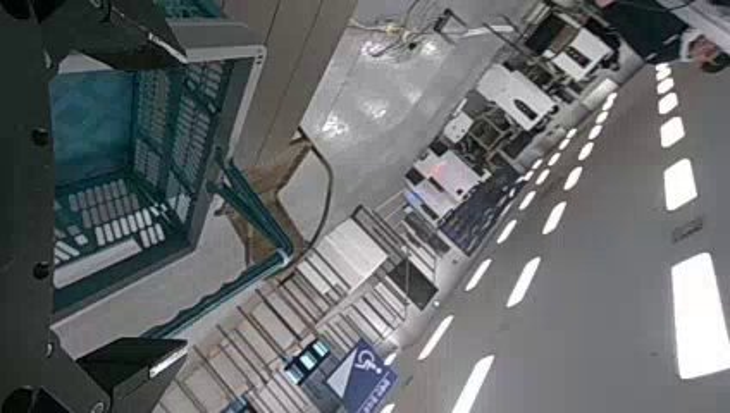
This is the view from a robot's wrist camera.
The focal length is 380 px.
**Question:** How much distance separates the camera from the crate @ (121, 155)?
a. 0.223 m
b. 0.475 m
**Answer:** b. 0.475 m

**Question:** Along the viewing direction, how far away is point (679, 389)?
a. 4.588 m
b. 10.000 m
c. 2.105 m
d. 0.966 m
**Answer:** c. 2.105 m

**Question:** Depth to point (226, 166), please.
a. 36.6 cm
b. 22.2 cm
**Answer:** a. 36.6 cm

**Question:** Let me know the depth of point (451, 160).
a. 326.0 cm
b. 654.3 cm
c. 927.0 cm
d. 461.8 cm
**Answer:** b. 654.3 cm

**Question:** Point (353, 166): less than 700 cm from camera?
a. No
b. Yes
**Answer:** b. Yes

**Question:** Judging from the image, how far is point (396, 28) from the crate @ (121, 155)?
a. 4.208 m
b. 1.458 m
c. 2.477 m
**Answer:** c. 2.477 m

